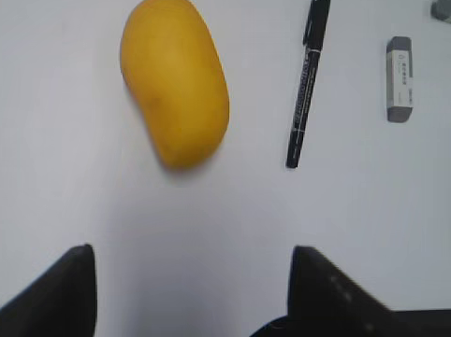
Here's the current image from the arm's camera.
(1) Once the photo is flipped top to bottom, which side of the frame holds the grey-and-white eraser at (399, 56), left or right?
Solution: right
(2) If this image were rotated a full 360 degrees, on which side of the grey-and-white eraser would the mango be, left or right?
Solution: left
